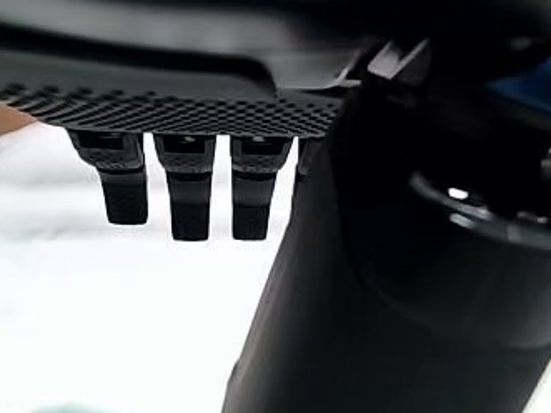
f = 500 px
Q1. Depth of the point at column 29, row 375 from the viewer? (in cm) Leave out the unit.
A1. 35.6

Q2. Find the distance between the point at column 450, row 365 and the point at column 445, row 120. (in cm) Leave out the unit.
A2. 3.6

Q3. From where this photo was taken, how far away is the point at column 445, row 120? (in cm) Leave out the unit.
A3. 7.2

Q4. In three-dimensional space, how far apart are the point at column 145, row 127 and the point at column 277, row 332? (in cm) Leave out the unit.
A4. 4.8

Q5. How much farther from the viewer is the point at column 62, row 330 than the point at column 450, row 365? (in cm) Leave out the unit.
A5. 34.6

